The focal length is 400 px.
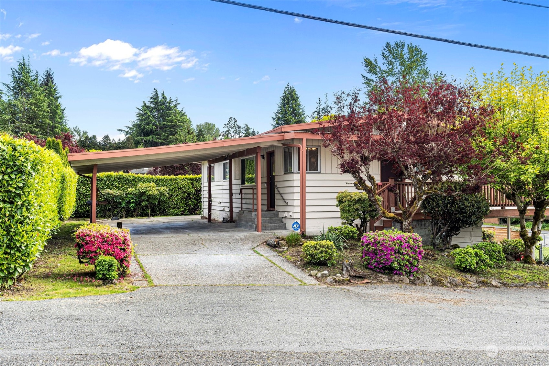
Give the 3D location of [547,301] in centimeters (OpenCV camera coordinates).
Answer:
(522, 226, 757)

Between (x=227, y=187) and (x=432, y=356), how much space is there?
1462cm

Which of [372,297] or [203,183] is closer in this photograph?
[372,297]

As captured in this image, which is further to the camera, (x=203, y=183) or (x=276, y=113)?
(x=276, y=113)

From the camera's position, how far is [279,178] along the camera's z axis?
544 inches

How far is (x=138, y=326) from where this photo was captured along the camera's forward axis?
4.72 meters

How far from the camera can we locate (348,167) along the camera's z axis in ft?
31.6

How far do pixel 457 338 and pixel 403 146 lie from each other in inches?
203

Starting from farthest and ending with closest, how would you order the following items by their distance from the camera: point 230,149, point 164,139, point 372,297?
point 164,139 > point 230,149 > point 372,297

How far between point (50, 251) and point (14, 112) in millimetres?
37543

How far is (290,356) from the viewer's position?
3.98m

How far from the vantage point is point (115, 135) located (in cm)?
4356

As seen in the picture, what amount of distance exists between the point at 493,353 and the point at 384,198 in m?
7.72

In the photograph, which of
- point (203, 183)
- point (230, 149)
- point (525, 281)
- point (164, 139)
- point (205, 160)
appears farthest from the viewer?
point (164, 139)

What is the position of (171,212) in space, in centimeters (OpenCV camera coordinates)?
(-585, 166, 2253)

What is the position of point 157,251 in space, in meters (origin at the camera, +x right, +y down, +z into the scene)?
(-2.88, 1.68, 9.70)

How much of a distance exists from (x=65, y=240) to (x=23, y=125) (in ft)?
112

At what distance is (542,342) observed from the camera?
15.7 feet

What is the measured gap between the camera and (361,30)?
28750 millimetres

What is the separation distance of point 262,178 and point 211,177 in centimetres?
590

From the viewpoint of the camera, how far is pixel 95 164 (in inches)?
429

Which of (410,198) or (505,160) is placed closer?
(505,160)

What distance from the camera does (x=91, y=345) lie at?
4.07 metres
